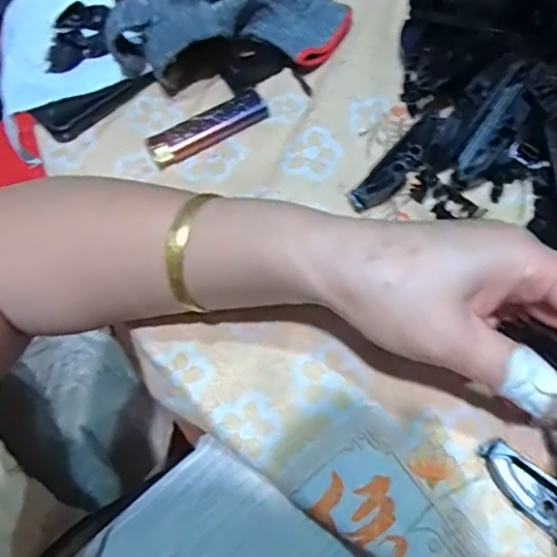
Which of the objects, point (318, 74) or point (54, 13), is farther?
point (54, 13)

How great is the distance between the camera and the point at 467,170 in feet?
1.05

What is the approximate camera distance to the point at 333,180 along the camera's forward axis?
34.5cm

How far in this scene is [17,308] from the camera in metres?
0.29

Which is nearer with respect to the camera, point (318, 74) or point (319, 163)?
point (319, 163)

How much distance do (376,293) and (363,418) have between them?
3.63 inches

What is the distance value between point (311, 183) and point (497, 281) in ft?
0.52

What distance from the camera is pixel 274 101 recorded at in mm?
385

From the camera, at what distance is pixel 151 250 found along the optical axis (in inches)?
11.03

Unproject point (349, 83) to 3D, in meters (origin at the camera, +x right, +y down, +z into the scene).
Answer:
(0.047, -0.129, 0.374)

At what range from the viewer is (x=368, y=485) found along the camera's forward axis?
0.892 feet

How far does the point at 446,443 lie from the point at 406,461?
0.067ft

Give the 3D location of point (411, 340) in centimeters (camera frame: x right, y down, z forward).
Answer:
(4.9, 2.2, 21.6)

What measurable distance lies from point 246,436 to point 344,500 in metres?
0.05

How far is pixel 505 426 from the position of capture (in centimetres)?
27.4

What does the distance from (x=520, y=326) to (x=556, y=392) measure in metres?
0.04

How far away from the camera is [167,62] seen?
370 millimetres

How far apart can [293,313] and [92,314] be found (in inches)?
3.90

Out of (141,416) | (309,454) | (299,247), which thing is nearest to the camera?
(299,247)

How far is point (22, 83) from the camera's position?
0.40m

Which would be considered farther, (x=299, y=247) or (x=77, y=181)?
(x=77, y=181)

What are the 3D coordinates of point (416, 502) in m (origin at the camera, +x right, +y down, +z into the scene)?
(0.061, 0.097, 0.266)

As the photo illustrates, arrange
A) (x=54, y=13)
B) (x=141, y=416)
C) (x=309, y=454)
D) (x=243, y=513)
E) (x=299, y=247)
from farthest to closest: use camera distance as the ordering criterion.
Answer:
(x=141, y=416) > (x=54, y=13) > (x=243, y=513) > (x=309, y=454) > (x=299, y=247)
